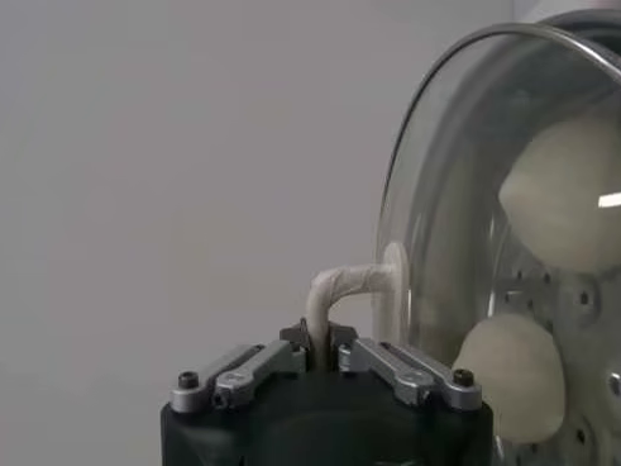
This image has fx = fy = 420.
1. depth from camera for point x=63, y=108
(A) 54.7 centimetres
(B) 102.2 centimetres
(A) 54.7 centimetres
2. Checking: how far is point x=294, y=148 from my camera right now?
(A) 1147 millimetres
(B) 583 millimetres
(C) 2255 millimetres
(B) 583 millimetres
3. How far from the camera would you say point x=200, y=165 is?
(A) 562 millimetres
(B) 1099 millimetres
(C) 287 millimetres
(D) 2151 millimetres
(A) 562 millimetres
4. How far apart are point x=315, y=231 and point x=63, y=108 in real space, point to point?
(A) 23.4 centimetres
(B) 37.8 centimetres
(B) 37.8 centimetres
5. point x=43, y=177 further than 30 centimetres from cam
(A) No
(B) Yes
(B) Yes
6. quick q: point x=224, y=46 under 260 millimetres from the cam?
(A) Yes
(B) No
(B) No
